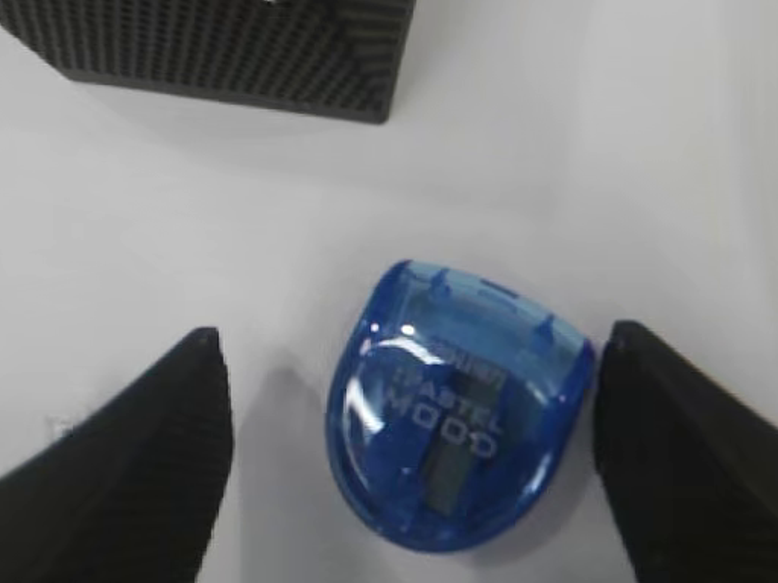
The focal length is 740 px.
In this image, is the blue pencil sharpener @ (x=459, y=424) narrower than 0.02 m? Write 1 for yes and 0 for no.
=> 0
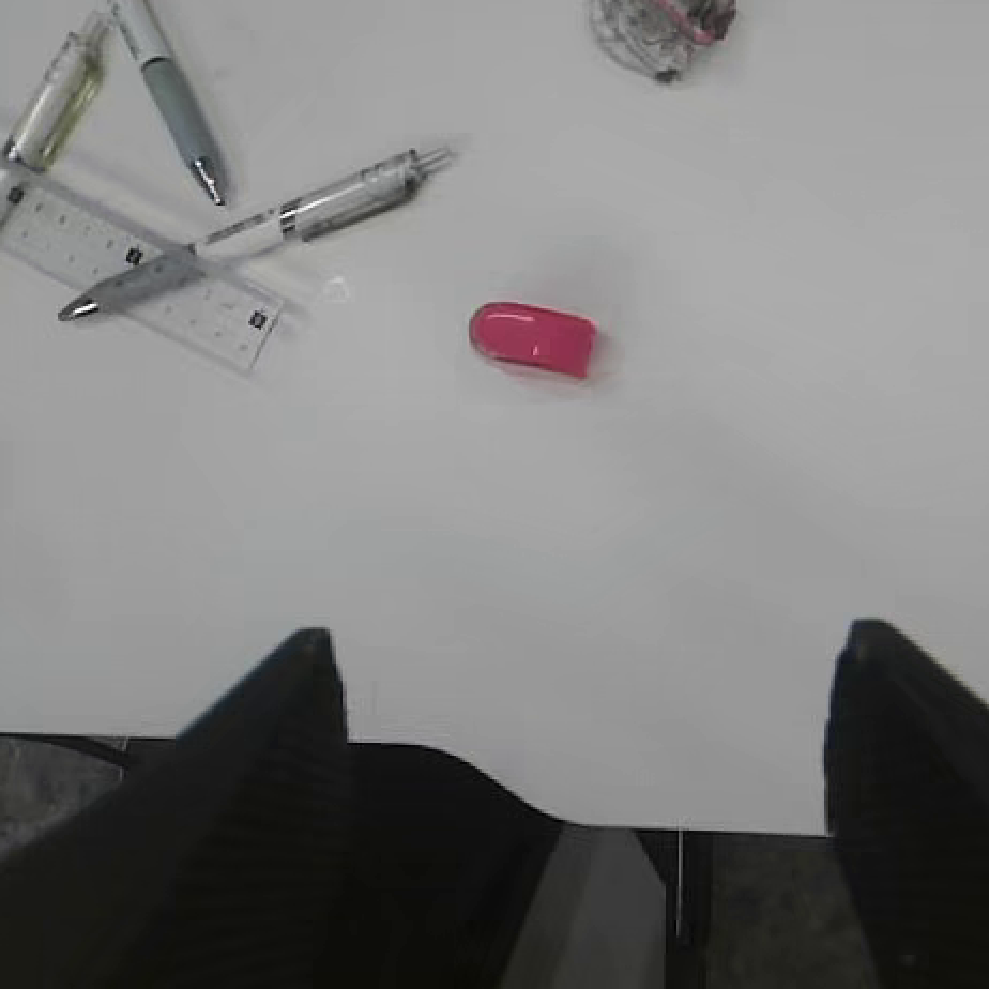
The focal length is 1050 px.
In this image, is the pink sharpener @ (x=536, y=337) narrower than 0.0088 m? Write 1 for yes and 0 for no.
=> 0
